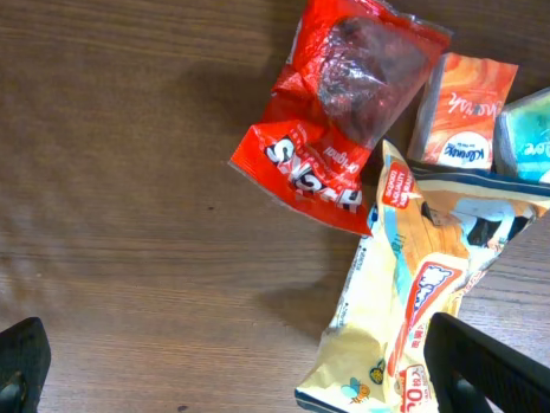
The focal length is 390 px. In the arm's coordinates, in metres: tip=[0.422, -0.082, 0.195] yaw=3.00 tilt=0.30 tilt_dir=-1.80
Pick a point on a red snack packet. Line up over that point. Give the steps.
Red snack packet: at (366, 52)
Going straight down, the gripper lands at: (231, 203)
Error right in the image ~ 0.082 m
Error up in the image ~ 0.104 m
Image right, in the arm's axes = (cos(yaw), sin(yaw)) = (cos(3.00), sin(3.00)) = (-0.990, 0.141)
Image up, in the arm's axes = (-sin(yaw), cos(yaw)) = (-0.141, -0.990)
Move = error right * image right + error up * image up = 0.082 * (-0.990, 0.141) + 0.104 * (-0.141, -0.990) = (-0.096, -0.091) m
New position = tip + move = (0.422, -0.082) + (-0.096, -0.091) = (0.326, -0.173) m
Length of the move = sqrt((-0.096)**2 + (-0.091)**2) = 0.132 m
Already lined up (within 0.02 m)? 0.132 >= 0.02, so no
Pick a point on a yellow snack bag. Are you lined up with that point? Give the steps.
Yellow snack bag: at (447, 217)
Going straight down, the gripper lands at: (231, 203)
Error right in the image ~ 0.135 m
Error up in the image ~ 0.002 m
Image right, in the arm's axes = (cos(yaw), sin(yaw)) = (cos(3.00), sin(3.00)) = (-0.990, 0.141)
Image up, in the arm's axes = (-sin(yaw), cos(yaw)) = (-0.141, -0.990)
Move = error right * image right + error up * image up = 0.135 * (-0.990, 0.141) + 0.002 * (-0.141, -0.990) = (-0.134, 0.017) m
New position = tip + move = (0.422, -0.082) + (-0.134, 0.017) = (0.288, -0.065) m
Length of the move = sqrt((-0.134)**2 + 0.017**2) = 0.135 m
Lined up (within 0.02 m)? 0.135 >= 0.02, so no
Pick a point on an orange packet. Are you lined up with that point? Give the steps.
Orange packet: at (468, 85)
Going straight down, the gripper lands at: (231, 203)
Error right in the image ~ 0.155 m
Error up in the image ~ 0.086 m
Image right, in the arm's axes = (cos(yaw), sin(yaw)) = (cos(3.00), sin(3.00)) = (-0.990, 0.141)
Image up, in the arm's axes = (-sin(yaw), cos(yaw)) = (-0.141, -0.990)
Move = error right * image right + error up * image up = 0.155 * (-0.990, 0.141) + 0.086 * (-0.141, -0.990) = (-0.166, -0.063) m
New position = tip + move = (0.422, -0.082) + (-0.166, -0.063) = (0.256, -0.145) m
Length of the move = sqrt((-0.166)**2 + (-0.063)**2) = 0.178 m
Lined up (within 0.02 m)? 0.178 >= 0.02, so no
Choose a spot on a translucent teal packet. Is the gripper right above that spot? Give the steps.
Translucent teal packet: at (539, 140)
Going straight down, the gripper lands at: (231, 203)
Error right in the image ~ 0.217 m
Error up in the image ~ 0.051 m
Image right, in the arm's axes = (cos(yaw), sin(yaw)) = (cos(3.00), sin(3.00)) = (-0.990, 0.141)
Image up, in the arm's axes = (-sin(yaw), cos(yaw)) = (-0.141, -0.990)
Move = error right * image right + error up * image up = 0.217 * (-0.990, 0.141) + 0.051 * (-0.141, -0.990) = (-0.222, -0.020) m
New position = tip + move = (0.422, -0.082) + (-0.222, -0.020) = (0.200, -0.102) m
Length of the move = sqrt((-0.222)**2 + (-0.020)**2) = 0.223 m
Lined up (within 0.02 m)? 0.223 >= 0.02, so no
